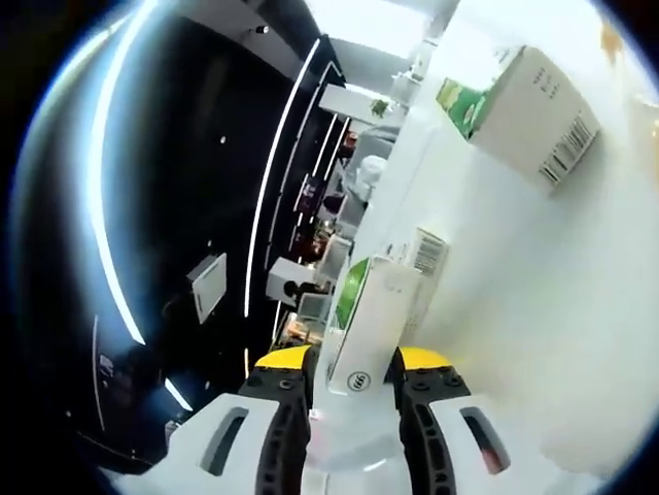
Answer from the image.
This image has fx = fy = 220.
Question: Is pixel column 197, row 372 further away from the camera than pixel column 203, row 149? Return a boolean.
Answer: True

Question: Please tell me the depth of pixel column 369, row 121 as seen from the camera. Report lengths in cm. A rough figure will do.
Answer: 487 cm

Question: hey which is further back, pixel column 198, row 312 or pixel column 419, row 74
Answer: Pixel column 198, row 312

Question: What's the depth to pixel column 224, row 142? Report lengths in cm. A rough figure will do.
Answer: 236 cm

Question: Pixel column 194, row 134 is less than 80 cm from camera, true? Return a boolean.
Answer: False

